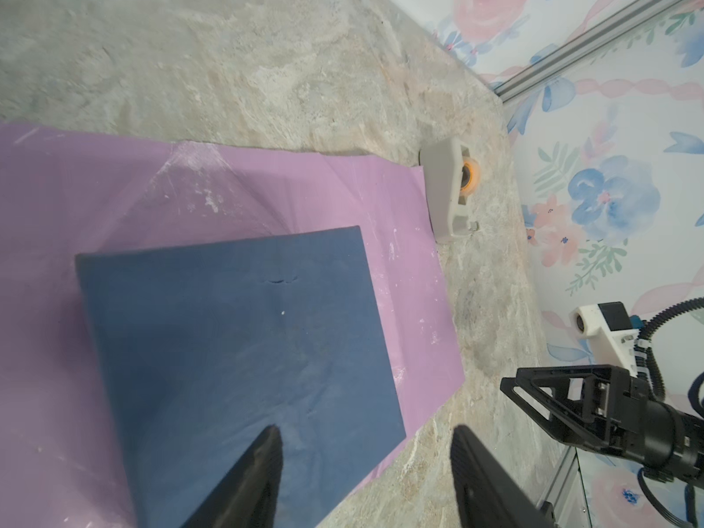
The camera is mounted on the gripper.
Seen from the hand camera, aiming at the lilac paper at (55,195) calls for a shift up.
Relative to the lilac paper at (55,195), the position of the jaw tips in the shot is lower.
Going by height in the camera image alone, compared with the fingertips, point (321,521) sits lower.
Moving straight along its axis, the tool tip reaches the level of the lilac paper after 8.9 cm.
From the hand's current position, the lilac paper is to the left.
